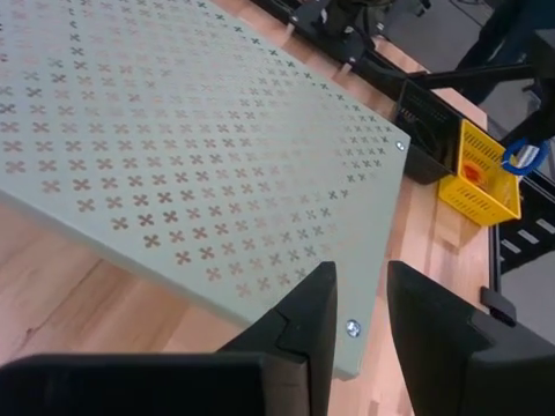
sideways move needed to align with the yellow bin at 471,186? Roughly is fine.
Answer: right: 18 cm
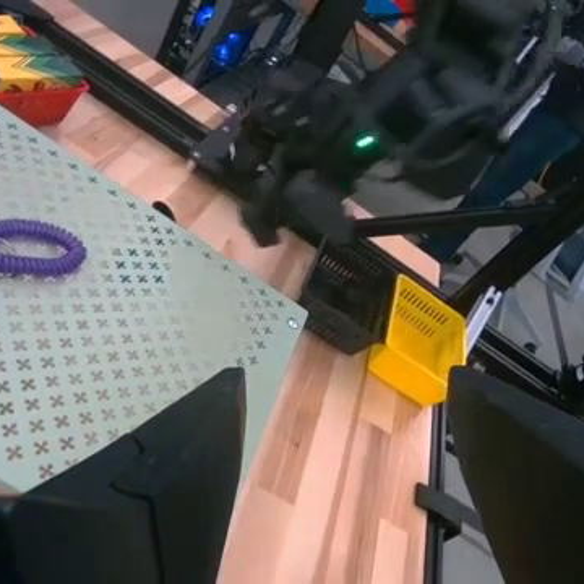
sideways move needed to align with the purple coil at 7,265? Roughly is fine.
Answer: left: 17 cm
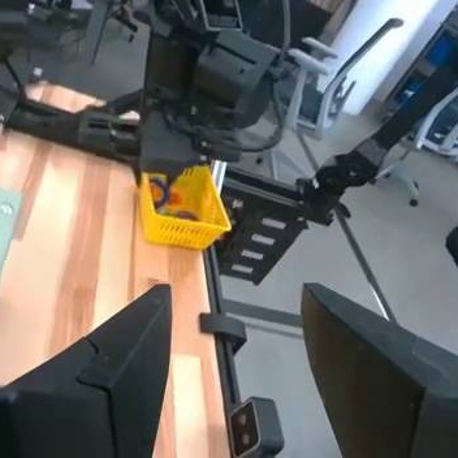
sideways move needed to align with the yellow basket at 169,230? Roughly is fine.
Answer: left: 6 cm
